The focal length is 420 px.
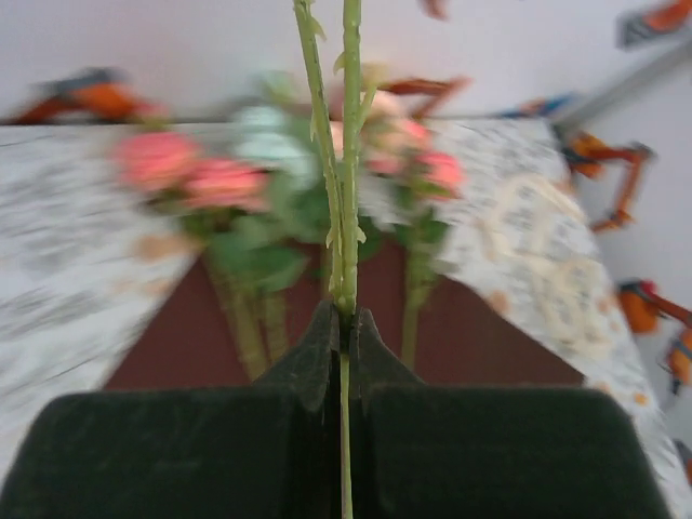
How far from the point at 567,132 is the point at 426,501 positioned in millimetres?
876

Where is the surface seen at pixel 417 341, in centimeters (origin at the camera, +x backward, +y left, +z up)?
(-48.9, -8.8, -9.3)

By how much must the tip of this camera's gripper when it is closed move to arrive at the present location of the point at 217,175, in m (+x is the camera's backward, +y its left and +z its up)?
(-0.222, 0.110, 0.093)

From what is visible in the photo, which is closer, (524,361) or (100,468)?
(100,468)

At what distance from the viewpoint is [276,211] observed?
0.403 metres

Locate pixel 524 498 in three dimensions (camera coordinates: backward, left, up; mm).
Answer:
(-28, -12, -16)

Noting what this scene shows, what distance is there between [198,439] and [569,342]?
2.203ft

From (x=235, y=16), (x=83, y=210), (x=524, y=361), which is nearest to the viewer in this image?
(x=235, y=16)

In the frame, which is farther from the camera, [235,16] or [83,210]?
[83,210]

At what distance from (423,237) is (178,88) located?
0.311m

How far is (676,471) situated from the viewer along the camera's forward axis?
0.626 meters

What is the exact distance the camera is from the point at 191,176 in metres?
0.366

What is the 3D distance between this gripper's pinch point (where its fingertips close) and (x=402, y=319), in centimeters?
34.9

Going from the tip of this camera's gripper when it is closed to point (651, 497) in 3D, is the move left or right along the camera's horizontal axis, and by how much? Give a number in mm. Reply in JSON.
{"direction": "right", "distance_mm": 19}

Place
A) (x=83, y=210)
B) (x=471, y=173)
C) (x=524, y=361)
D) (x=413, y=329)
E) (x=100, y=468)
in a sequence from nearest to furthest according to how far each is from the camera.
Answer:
(x=100, y=468) < (x=83, y=210) < (x=413, y=329) < (x=524, y=361) < (x=471, y=173)

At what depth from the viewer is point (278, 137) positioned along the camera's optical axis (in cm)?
40.3

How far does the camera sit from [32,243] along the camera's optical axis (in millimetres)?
351

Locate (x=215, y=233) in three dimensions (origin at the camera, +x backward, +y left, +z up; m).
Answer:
(-0.374, 0.112, 0.024)

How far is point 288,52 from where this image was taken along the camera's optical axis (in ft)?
1.336

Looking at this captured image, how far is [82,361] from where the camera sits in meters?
0.344

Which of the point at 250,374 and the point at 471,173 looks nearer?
the point at 250,374

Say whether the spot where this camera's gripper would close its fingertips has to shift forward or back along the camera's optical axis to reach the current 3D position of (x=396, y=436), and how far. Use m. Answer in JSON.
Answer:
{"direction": "back", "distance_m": 0.118}

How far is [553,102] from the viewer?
693 millimetres

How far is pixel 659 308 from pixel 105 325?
802mm

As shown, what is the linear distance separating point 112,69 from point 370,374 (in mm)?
393

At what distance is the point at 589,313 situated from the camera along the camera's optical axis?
0.640 meters

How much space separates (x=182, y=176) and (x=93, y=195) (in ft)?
0.299
